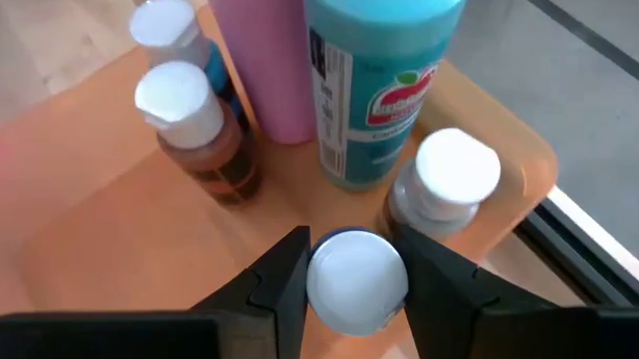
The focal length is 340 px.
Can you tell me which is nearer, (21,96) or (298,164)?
(298,164)

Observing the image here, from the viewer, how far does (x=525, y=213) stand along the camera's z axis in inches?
5.36

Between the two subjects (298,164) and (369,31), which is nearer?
(369,31)

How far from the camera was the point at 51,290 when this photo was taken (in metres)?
0.194

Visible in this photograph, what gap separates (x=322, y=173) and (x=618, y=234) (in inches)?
49.51

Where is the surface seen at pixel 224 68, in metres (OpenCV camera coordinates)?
(-0.046, -0.054, 0.162)

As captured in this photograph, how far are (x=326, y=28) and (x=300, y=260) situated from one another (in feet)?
0.213

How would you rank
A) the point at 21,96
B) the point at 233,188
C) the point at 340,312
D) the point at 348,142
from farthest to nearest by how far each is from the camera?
the point at 21,96
the point at 233,188
the point at 348,142
the point at 340,312

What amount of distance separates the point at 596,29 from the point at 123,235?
1.787m

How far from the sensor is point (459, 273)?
0.231ft

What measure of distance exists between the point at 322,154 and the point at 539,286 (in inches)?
5.65

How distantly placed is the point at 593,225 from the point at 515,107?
3.938 ft

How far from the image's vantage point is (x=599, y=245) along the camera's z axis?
17.5 cm

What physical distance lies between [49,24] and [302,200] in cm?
25.4

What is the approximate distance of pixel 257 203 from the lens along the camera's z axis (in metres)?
0.210

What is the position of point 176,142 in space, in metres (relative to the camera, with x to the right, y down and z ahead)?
(-0.055, -0.014, 0.130)

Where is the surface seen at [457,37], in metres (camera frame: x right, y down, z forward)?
(0.551, -0.566, 1.331)

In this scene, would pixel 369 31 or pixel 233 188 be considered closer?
pixel 369 31

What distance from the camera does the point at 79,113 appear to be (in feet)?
0.562

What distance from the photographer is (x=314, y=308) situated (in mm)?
89

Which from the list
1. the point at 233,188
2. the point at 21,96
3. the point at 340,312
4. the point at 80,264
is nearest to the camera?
the point at 340,312

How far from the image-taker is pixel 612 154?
1132 millimetres

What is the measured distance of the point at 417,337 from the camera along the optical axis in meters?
0.084
